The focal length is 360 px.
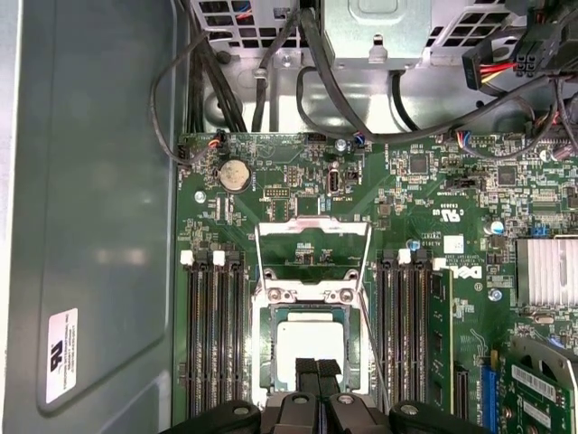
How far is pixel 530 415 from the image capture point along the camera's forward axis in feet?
0.612

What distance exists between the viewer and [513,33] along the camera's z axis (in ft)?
0.741

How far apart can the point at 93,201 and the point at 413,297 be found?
0.626 feet

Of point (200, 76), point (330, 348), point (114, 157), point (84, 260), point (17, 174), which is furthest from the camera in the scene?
point (200, 76)

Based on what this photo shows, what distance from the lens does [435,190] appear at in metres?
0.237

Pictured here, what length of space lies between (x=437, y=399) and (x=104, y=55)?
25.5 cm

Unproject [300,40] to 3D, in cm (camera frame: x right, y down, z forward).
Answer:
(0.8, -12.4, 24.2)

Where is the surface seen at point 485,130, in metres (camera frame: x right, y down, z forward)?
(0.138, -0.064, 0.249)

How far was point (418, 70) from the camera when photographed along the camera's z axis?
256 mm

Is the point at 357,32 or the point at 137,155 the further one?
the point at 137,155

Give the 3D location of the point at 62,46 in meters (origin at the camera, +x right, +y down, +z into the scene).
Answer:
(-0.082, -0.063, 0.128)

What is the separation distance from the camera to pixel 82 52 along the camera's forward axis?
14.0 cm

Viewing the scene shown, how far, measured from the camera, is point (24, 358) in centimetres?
11.1

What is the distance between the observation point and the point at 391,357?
230mm

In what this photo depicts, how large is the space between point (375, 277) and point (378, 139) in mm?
89

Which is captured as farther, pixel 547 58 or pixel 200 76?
pixel 200 76

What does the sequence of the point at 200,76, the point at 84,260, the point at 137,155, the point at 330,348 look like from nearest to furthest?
1. the point at 84,260
2. the point at 137,155
3. the point at 330,348
4. the point at 200,76

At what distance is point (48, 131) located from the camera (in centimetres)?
12.1

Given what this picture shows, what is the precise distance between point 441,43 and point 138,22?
0.635 ft

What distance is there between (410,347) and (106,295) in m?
0.182

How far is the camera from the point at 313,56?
0.566 feet

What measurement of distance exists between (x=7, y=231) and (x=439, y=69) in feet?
0.886
